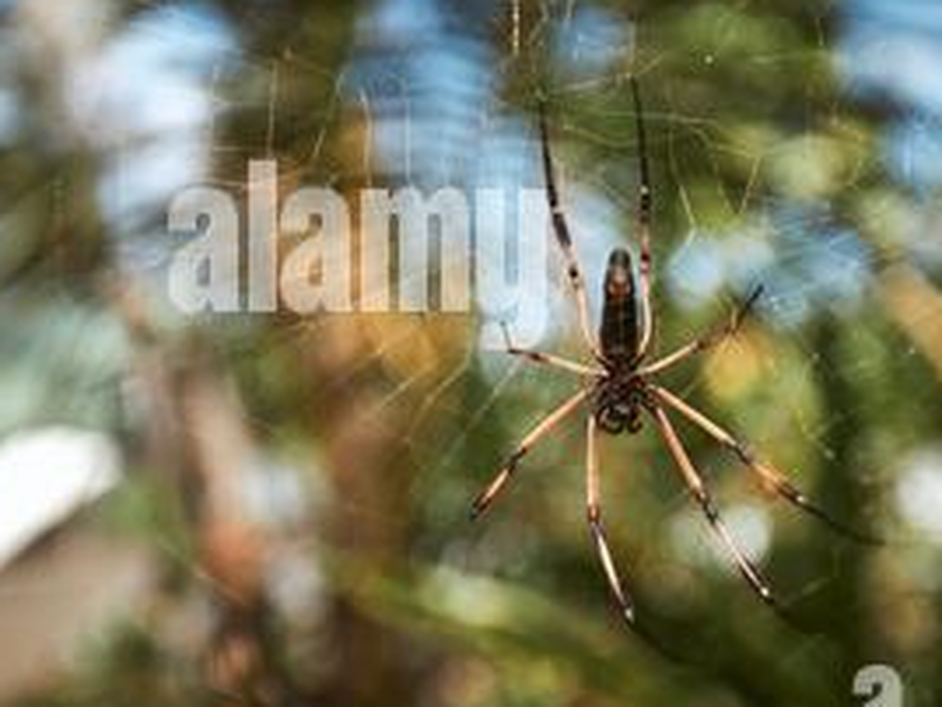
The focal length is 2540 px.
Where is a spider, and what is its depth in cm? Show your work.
Pixel: (635, 379)
Edge pixels: (544, 99), (768, 603)
Apparent span = sqrt((768 - 544)**2 + (603 - 99)**2) = 552 px
Actual span ~ 10.0 cm
Depth = focal length * actual span / apparent span = 2540 * 10.0 / 552 = 46.0 cm
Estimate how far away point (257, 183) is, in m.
0.588
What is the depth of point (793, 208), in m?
0.495
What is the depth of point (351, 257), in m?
0.622
